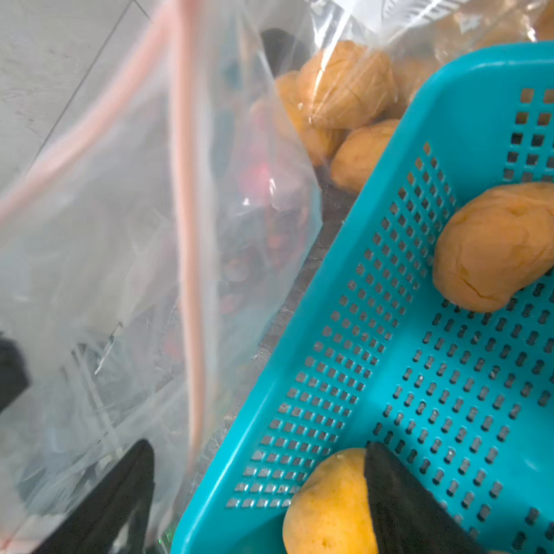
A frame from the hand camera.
If the camera turned away from the basket @ (545, 408) by mistake, from which edge of the view would the basket @ (545, 408) leave, left or right?
Answer: right
If the centre marker had to be moved to sit on the basket @ (545, 408), should the marker go left or right?
Answer: right
To slip past the potato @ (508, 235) without contact, should the gripper travel along the left or right part of the frame?
Answer: left
To remove the potato from the shot by discarding one half, left or right, which half goes?
Answer: right
